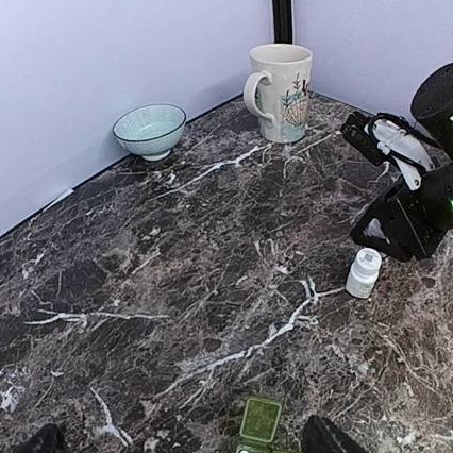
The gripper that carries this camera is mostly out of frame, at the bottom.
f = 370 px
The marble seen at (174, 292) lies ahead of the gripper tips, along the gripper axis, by 273 mm.
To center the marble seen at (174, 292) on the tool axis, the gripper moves 8 mm to the left and 113 mm down.
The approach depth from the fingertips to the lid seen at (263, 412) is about 118 mm.
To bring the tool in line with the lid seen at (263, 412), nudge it right.
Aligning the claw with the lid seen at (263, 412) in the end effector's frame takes 60 mm to the right and 127 mm down.
